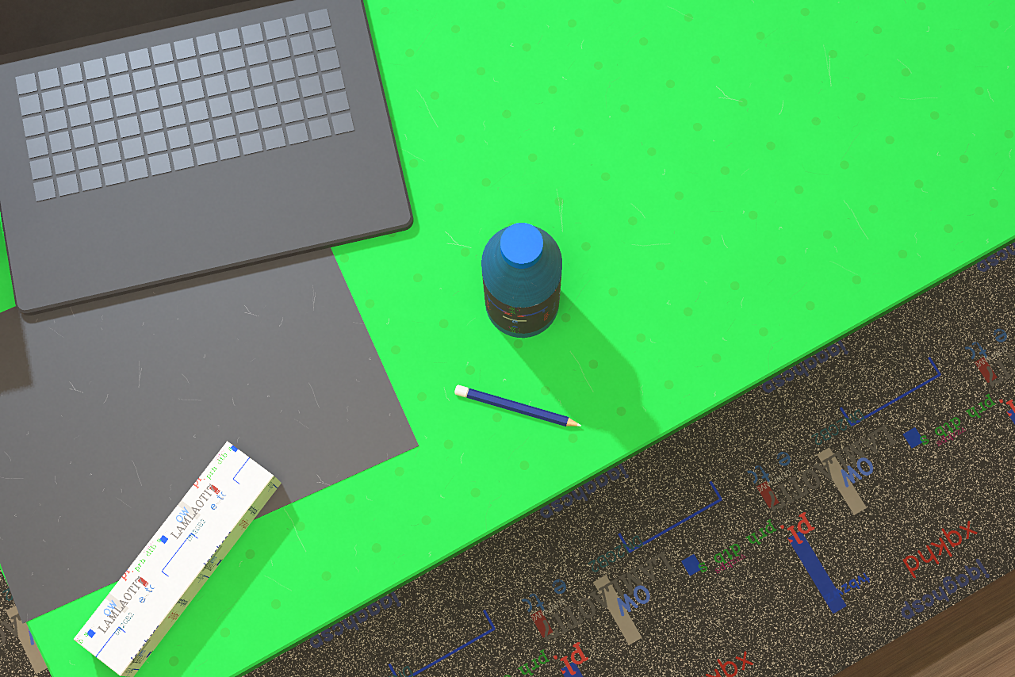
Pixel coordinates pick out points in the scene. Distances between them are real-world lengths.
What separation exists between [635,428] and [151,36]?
0.516 m

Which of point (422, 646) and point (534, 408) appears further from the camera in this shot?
point (422, 646)

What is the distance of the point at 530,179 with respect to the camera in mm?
1255

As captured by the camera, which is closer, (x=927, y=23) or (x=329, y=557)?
(x=329, y=557)

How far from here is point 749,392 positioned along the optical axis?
2.037 m

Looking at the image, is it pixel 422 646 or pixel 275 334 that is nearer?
pixel 275 334

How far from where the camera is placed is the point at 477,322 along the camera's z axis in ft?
4.027

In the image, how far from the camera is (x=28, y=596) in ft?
3.869

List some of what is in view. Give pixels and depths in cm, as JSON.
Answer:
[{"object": "bottle", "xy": [522, 280], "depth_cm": 109.9}, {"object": "pencil", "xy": [515, 407], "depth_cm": 120.3}]

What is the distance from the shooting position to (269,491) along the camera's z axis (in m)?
1.178

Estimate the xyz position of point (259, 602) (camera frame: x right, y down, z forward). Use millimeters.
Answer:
(-190, 202, 1177)

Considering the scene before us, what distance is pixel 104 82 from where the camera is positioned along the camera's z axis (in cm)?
126.5

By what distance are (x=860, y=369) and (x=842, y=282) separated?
0.840 m

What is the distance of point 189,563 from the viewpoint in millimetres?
1145

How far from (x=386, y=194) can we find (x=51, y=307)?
282 millimetres

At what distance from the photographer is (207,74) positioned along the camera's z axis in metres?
1.266

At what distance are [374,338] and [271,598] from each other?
0.218 metres

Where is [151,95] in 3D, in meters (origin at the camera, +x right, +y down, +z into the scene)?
(-0.293, -0.200, 1.262)
